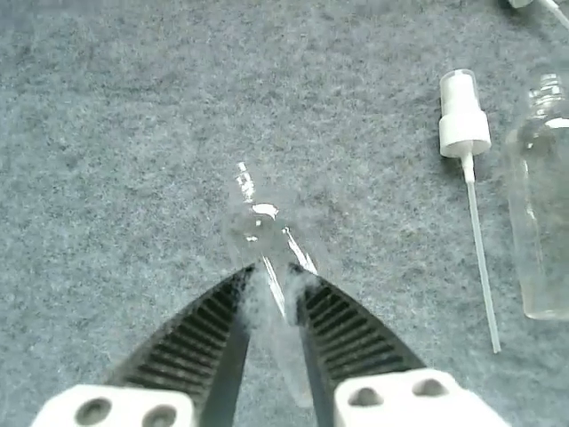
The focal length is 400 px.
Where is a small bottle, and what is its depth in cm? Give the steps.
Location: (538, 141)
Endpoints: (536, 88), (536, 318)
Size in pixels = 318 - 88 = 230 px
True size ≈ 11.9 cm
Distance = focal length * true size / size in pixels = 400 * 11.9 / 230 = 20.7 cm
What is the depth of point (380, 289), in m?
0.20
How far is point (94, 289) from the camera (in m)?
0.22
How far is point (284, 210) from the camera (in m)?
0.21
